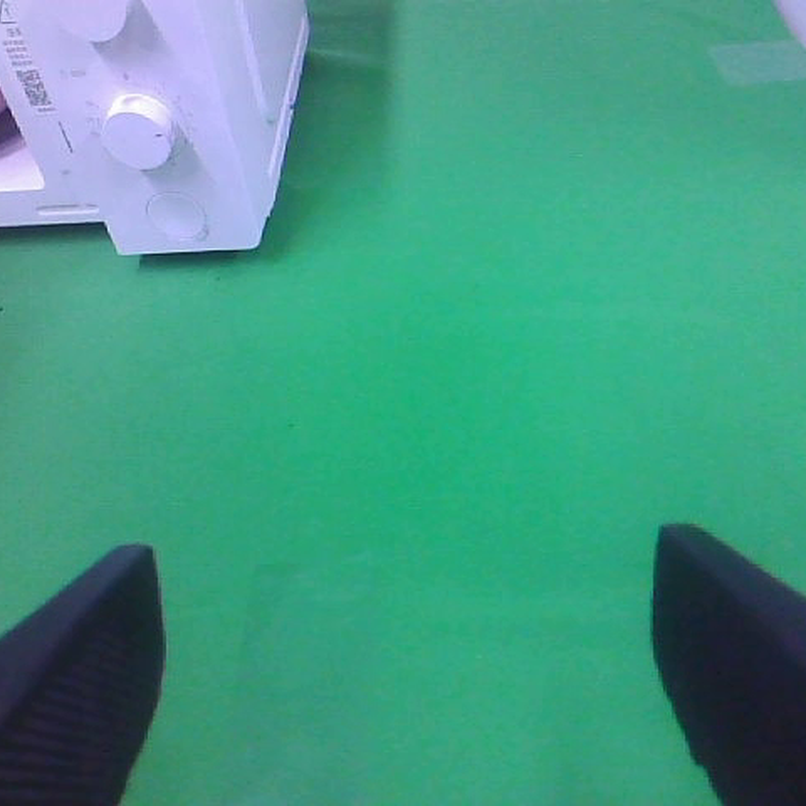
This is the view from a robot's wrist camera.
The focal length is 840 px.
Should the end effector go left or right so it's aligned with the microwave at (193, 116)?
1) left
2) right
1

How far away along the pointing direction is the microwave at (193, 116) from the gripper fingertips?
1) 268 mm
2) 377 mm
2

